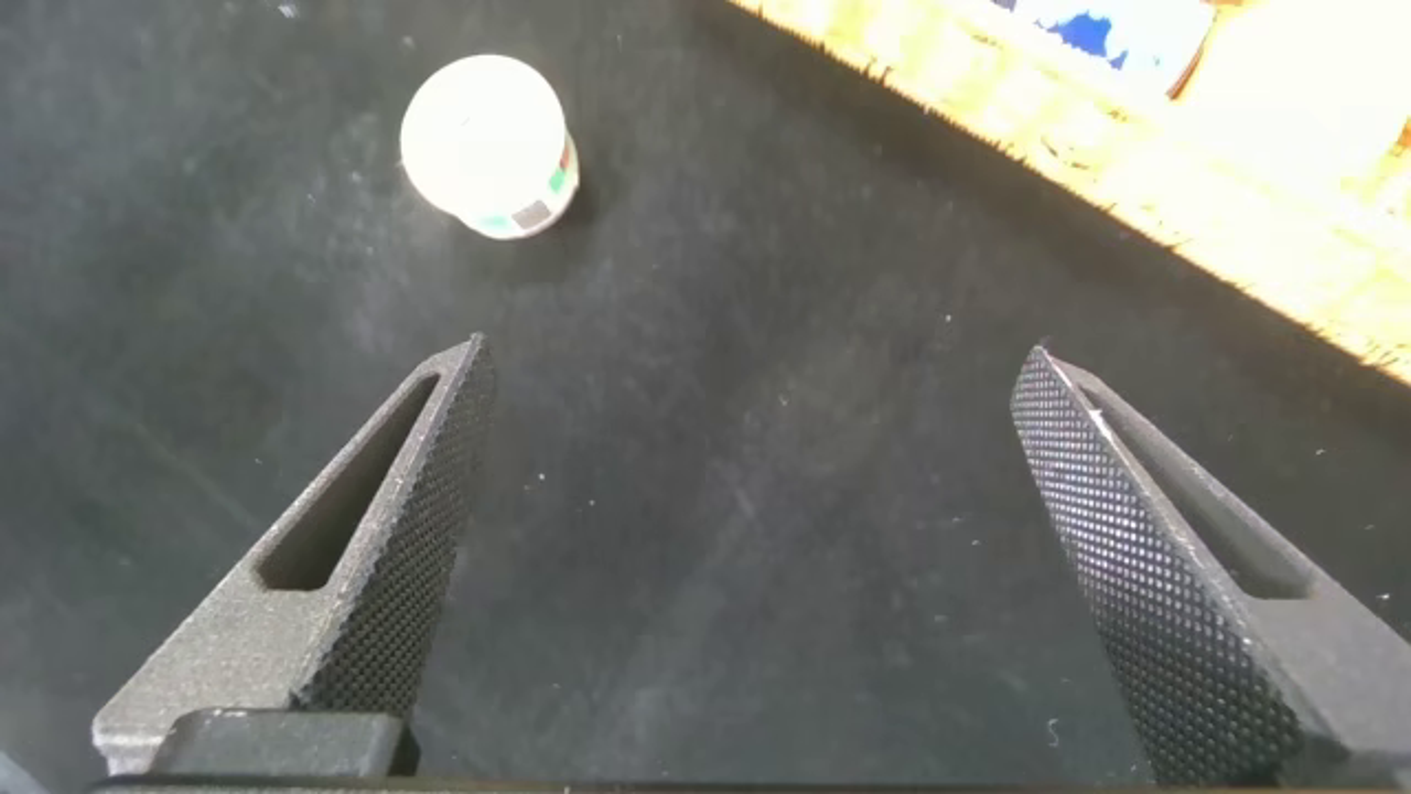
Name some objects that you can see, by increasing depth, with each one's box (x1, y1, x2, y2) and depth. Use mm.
wicker basket: [732, 0, 1411, 384]; 243 mm
white cup: [401, 55, 580, 240]; 283 mm

